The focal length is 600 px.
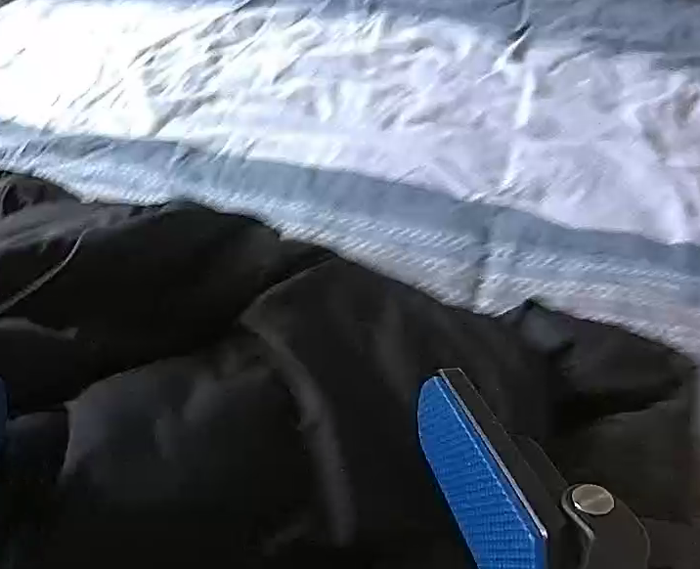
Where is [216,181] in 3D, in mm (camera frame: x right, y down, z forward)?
(-110, -85, 486)

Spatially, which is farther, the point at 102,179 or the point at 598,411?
the point at 102,179

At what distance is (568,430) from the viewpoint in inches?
9.28

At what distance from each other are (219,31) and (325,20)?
0.435 ft

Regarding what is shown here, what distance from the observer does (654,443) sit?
0.228 m

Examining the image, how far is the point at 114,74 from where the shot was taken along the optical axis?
0.624 metres

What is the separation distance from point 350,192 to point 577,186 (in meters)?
0.188

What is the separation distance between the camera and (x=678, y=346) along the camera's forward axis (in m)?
0.352

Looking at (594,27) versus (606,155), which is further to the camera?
(594,27)

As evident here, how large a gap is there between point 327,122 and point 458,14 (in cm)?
29.5

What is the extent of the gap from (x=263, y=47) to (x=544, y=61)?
32.2 centimetres

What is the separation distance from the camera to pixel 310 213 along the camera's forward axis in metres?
0.457

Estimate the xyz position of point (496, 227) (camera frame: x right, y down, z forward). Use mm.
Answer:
(110, -40, 442)

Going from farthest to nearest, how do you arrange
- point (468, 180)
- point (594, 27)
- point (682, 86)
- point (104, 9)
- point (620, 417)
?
point (104, 9) > point (594, 27) > point (682, 86) > point (468, 180) > point (620, 417)

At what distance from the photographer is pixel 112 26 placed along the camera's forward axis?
722 millimetres

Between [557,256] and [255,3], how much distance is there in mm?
556

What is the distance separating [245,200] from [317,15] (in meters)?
0.360

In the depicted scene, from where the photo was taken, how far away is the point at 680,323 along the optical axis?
0.363 meters

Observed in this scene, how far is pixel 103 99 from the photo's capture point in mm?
586

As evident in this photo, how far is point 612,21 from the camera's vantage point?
69.6 centimetres

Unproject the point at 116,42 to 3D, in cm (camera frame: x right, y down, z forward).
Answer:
(-29.0, -30.9, 68.2)

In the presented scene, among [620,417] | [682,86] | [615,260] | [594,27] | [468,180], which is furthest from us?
[594,27]

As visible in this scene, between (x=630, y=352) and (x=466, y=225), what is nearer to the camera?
(x=630, y=352)
